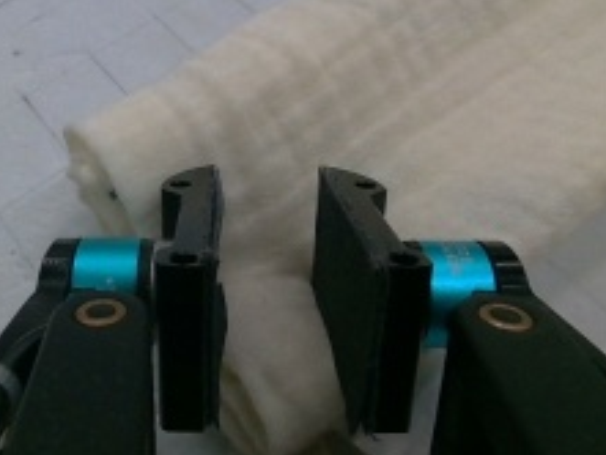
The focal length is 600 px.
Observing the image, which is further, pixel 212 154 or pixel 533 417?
pixel 212 154

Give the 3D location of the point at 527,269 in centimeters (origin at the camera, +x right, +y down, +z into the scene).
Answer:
(3.9, 0.7, 11.3)

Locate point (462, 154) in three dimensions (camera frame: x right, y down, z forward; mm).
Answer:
(29, -14, 118)

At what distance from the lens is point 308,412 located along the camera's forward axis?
0.090 meters

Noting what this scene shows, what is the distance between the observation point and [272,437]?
87mm

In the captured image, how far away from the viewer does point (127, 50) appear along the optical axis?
0.141m

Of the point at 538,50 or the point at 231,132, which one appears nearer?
the point at 231,132

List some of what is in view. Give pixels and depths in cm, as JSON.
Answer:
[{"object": "cloth", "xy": [481, 69], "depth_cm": 13.4}]

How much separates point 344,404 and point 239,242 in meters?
0.031

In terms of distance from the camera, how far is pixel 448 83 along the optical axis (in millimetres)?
130

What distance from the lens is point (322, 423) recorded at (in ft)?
0.296

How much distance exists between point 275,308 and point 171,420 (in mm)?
27

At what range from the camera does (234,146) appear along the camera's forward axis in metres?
0.103

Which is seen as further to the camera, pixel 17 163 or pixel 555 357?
pixel 17 163

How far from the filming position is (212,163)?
0.101m

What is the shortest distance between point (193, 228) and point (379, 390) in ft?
0.103

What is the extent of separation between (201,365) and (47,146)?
77 mm

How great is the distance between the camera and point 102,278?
0.251 ft
